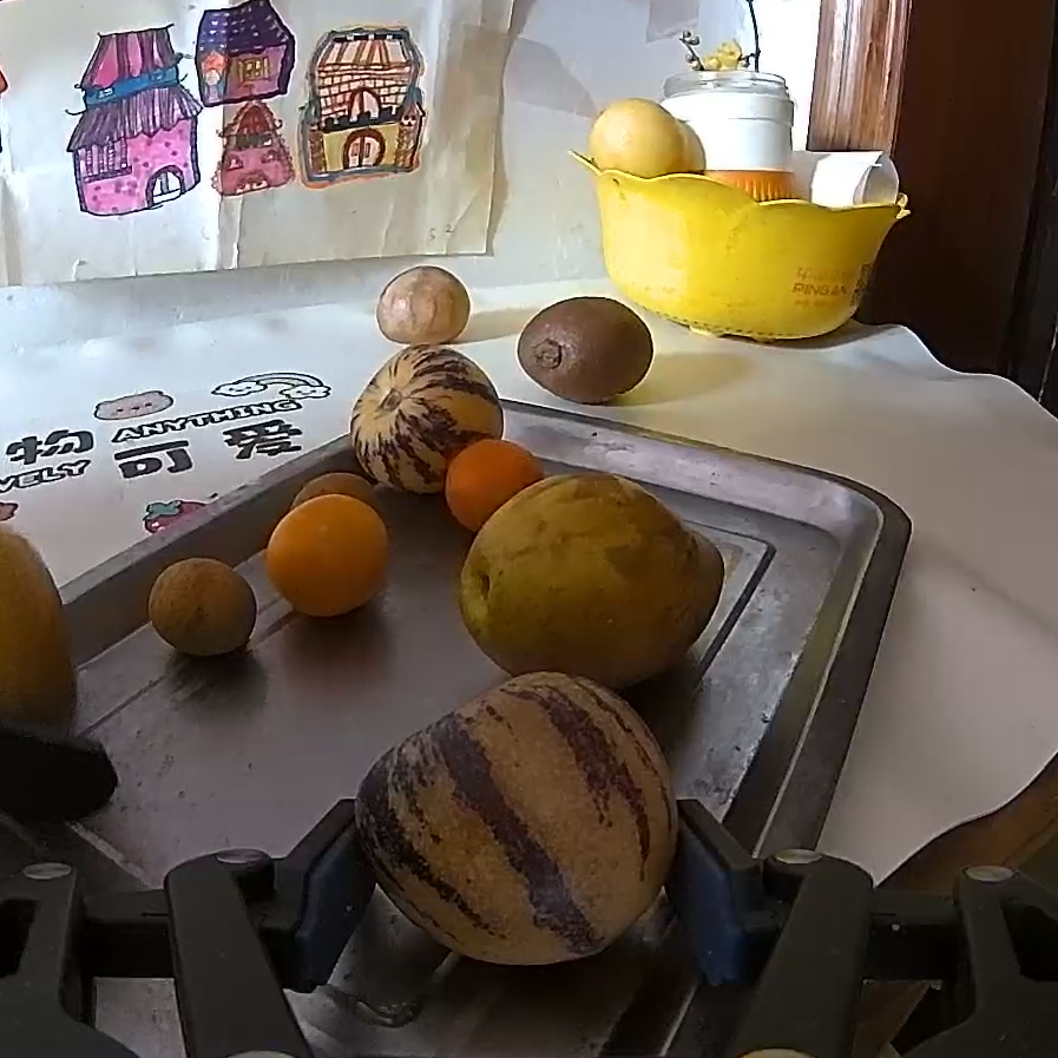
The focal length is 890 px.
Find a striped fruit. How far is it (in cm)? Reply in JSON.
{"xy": [520, 825], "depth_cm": 11.3}
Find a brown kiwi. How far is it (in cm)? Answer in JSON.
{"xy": [585, 346], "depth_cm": 37.4}
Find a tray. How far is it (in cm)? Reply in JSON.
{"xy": [238, 750], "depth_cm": 19.6}
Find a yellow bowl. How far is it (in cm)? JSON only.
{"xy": [690, 249], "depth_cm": 45.7}
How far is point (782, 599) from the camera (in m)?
0.259
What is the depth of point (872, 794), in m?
0.192
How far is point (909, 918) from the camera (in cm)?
8.4
